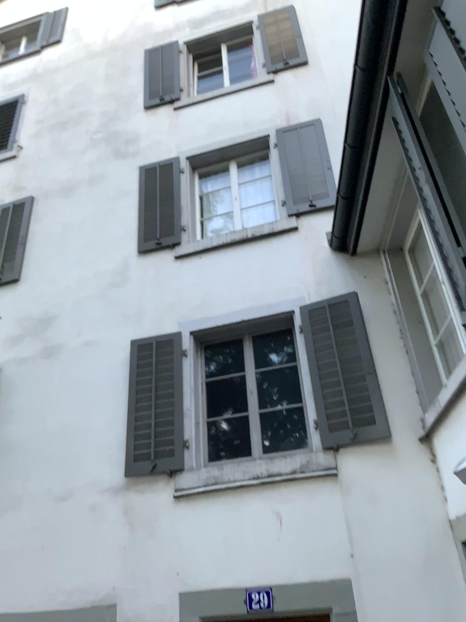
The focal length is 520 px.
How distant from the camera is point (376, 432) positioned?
4.20 m

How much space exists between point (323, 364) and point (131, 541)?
7.27 ft

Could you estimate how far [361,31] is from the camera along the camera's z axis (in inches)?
134

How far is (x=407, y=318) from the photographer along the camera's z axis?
4.66 meters

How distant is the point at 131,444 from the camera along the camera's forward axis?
189 inches

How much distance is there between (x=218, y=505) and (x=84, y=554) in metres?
1.22

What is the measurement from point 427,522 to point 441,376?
3.58 feet

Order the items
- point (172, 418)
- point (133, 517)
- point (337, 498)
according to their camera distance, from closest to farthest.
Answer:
point (337, 498) → point (133, 517) → point (172, 418)

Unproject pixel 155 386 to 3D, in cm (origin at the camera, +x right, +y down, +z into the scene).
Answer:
(-73, 78, 498)

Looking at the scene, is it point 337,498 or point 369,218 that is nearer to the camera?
point 337,498

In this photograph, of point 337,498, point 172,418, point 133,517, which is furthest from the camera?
point 172,418

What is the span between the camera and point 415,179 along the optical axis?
2.91 meters

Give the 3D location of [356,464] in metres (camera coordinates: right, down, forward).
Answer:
(0.99, 1.27, 4.14)

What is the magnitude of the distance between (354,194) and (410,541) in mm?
2769

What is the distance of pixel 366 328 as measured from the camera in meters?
4.62

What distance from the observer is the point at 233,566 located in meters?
4.05

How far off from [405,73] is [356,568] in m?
3.47

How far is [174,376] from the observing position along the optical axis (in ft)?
16.2

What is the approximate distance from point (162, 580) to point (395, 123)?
12.4 feet

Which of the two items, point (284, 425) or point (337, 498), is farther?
point (284, 425)

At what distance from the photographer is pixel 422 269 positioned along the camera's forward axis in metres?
4.33

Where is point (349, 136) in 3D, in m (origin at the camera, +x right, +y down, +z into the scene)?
(0.91, -1.31, 4.05)
